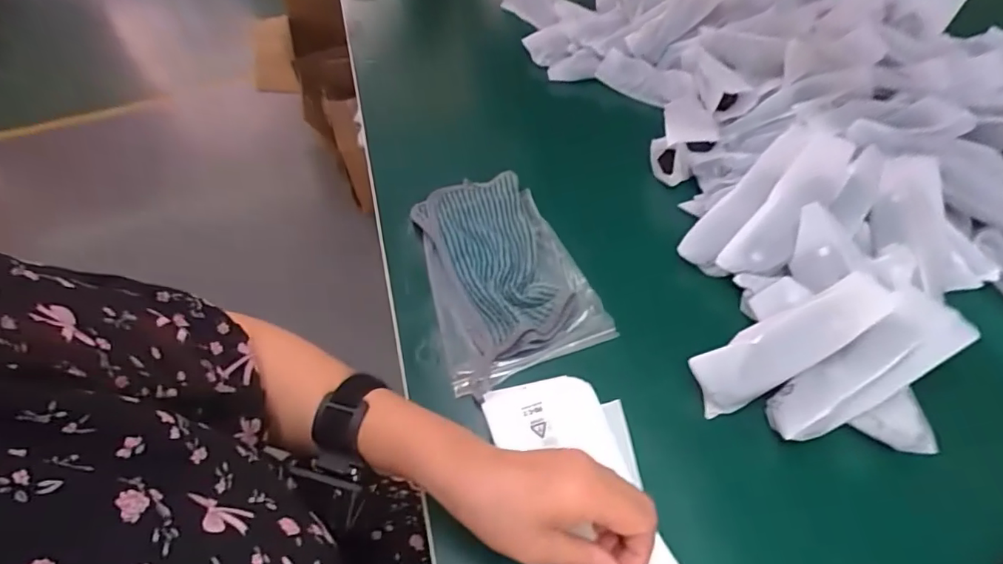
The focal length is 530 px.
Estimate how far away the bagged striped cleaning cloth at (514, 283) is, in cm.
51.2
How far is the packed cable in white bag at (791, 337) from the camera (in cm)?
40.3
